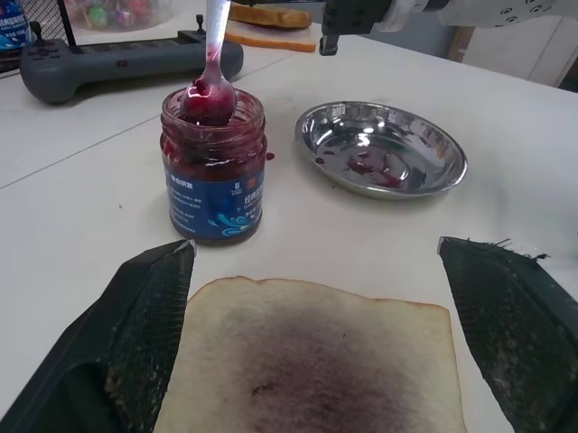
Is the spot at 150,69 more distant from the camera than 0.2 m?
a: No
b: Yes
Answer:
b
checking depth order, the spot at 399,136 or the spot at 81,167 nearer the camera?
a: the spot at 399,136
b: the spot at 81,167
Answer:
b
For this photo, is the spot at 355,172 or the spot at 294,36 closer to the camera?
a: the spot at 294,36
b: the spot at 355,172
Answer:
b
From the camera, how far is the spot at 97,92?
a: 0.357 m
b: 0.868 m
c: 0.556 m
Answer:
a
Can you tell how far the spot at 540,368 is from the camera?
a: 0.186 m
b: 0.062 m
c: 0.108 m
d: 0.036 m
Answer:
b
